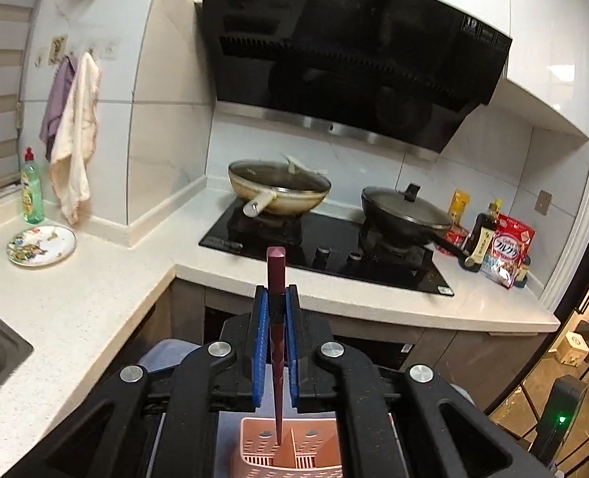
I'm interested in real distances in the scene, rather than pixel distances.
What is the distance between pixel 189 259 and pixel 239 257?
13.2cm

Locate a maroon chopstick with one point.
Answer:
(276, 336)

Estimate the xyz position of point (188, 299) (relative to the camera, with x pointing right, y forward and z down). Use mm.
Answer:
(-273, 700, 161)

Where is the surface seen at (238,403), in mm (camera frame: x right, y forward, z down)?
(-14, 67, 44)

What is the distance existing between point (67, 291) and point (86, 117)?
401mm

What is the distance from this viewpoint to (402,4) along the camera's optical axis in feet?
1.700

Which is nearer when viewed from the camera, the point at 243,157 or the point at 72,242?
the point at 72,242

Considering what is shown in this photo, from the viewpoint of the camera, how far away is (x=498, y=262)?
0.907 meters

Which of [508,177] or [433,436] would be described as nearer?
[433,436]

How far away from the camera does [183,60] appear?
25.80 inches

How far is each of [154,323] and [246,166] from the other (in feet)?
1.712

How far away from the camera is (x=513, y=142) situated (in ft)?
3.292

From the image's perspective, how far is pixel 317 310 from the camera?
67.1 cm

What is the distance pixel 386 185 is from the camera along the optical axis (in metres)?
1.137

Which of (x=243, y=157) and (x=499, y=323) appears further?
(x=243, y=157)

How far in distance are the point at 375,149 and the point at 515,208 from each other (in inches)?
31.20

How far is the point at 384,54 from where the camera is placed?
644 millimetres

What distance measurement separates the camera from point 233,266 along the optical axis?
693 millimetres

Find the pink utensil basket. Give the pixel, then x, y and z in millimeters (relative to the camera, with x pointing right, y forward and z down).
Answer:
[289, 457], at (-1, 274, 266)
